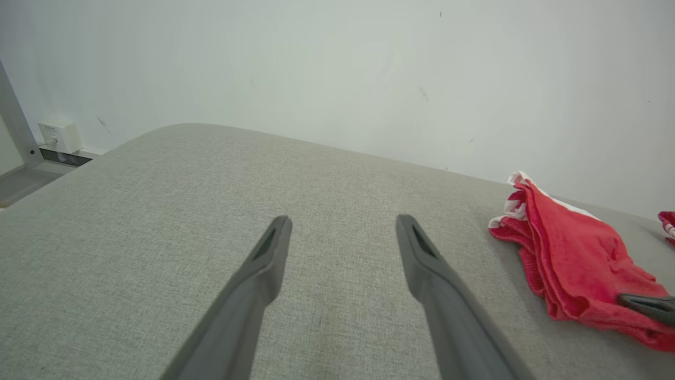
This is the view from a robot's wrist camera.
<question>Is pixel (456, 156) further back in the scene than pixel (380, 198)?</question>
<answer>Yes</answer>
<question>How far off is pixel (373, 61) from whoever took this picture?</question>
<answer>Roughly 58.4 centimetres</answer>
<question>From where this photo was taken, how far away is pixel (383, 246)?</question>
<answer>Roughly 24.3 centimetres</answer>
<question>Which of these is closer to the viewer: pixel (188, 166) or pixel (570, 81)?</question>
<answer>Pixel (188, 166)</answer>
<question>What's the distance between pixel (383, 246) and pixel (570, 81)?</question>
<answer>Roughly 67.0 centimetres</answer>
